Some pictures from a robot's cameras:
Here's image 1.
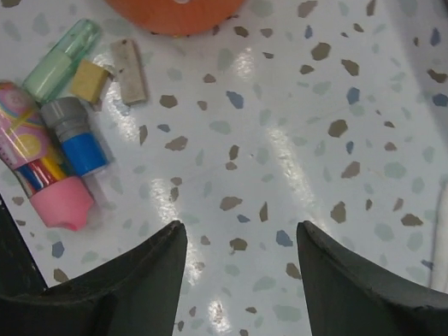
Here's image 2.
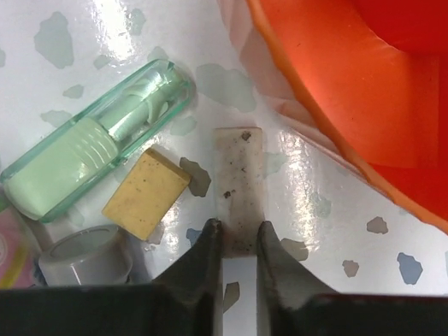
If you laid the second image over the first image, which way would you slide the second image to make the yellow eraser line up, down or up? up
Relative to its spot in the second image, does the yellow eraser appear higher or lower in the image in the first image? higher
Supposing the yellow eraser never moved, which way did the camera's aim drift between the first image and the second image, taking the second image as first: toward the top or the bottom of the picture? the bottom
